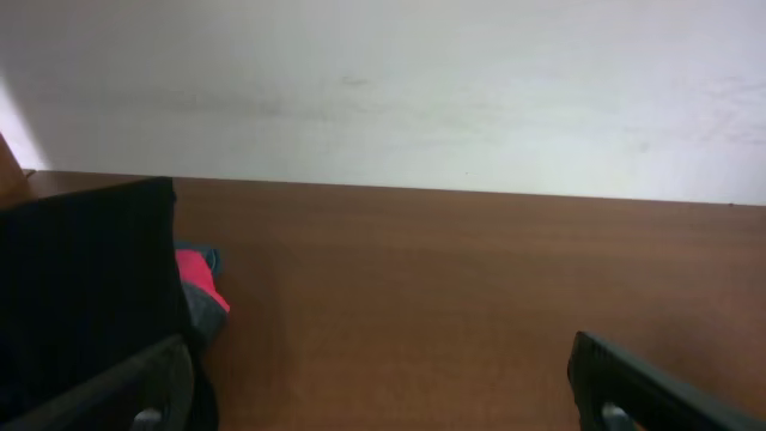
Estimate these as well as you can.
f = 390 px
The cloth at column 93, row 301 within 0.4 m of the fingers' ends? Yes.
